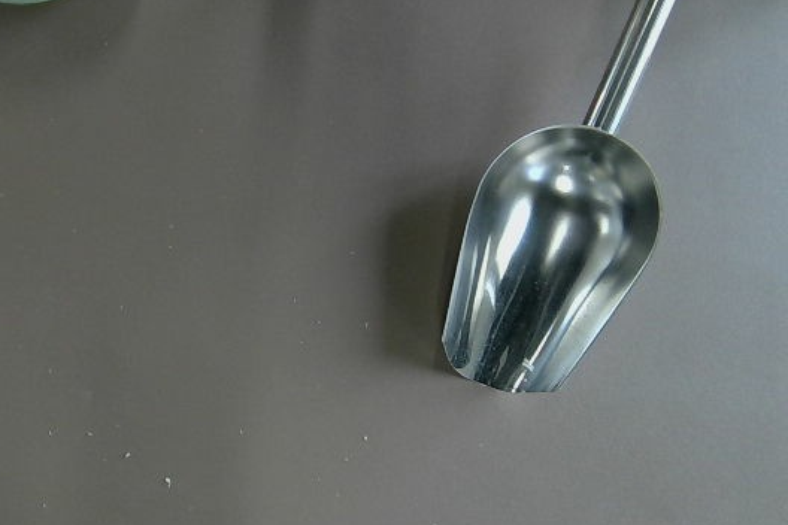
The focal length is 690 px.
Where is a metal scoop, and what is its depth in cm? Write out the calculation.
Pixel: (549, 260)
Edges: (505, 149), (659, 200)
Span in pixels = √((659 - 505)² + (200 - 149)²) = 162 px
True span ≈ 8.4 cm
Distance from the camera = focal length × true span / span in pixels = 690 × 8.4 / 162 = 35.8 cm
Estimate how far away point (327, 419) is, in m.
0.391
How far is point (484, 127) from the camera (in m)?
0.405
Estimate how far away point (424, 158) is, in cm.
40.3
